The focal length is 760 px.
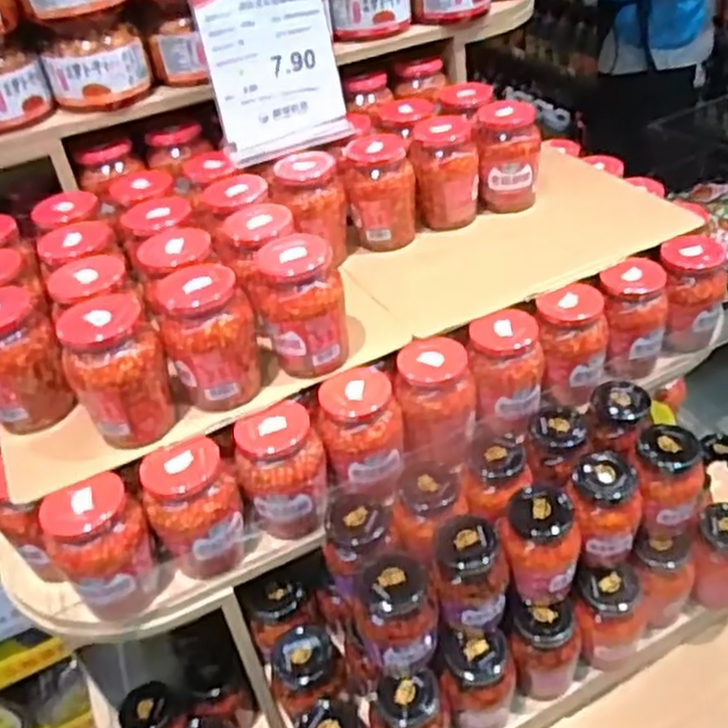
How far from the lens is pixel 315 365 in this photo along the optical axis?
71.7cm

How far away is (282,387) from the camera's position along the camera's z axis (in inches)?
28.48

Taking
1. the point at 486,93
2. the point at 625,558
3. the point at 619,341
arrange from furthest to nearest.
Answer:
the point at 486,93 → the point at 619,341 → the point at 625,558

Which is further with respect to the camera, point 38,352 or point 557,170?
point 557,170

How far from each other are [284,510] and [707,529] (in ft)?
1.390

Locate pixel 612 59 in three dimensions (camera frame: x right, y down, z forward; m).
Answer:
(0.724, -0.888, 2.172)

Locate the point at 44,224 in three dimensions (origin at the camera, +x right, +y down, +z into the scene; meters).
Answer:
(-0.336, -0.147, 0.810)

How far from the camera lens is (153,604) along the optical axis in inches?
28.19

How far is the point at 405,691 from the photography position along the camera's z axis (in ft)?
2.220

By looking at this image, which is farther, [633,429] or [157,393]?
[633,429]

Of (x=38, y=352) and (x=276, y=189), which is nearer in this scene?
(x=38, y=352)

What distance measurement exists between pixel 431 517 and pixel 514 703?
0.214 metres

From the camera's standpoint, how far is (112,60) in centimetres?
80.1

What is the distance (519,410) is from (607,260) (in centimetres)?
21.3

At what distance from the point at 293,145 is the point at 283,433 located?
37.8 centimetres

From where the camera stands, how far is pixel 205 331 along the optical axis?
2.125ft

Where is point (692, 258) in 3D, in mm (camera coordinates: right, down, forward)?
(368, -118, 838)

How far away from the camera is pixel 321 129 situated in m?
0.897

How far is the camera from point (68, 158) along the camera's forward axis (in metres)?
0.851

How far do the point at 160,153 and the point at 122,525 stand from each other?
0.470 meters

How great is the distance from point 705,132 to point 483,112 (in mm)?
1912

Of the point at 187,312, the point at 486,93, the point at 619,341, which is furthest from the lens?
the point at 486,93

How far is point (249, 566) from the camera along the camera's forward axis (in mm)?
735
